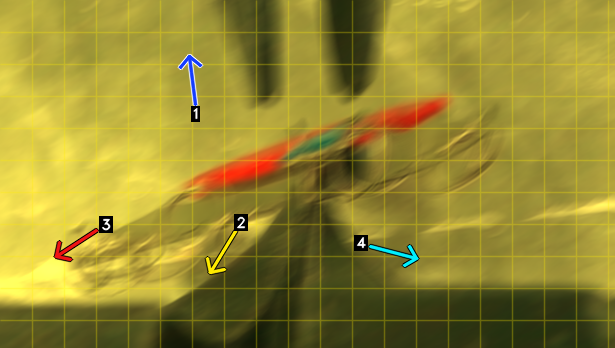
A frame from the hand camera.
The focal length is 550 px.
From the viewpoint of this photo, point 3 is 26.5 centimetres away.
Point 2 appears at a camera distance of 24.0 centimetres.
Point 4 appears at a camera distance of 21.8 centimetres.
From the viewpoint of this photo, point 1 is 28.1 centimetres away.
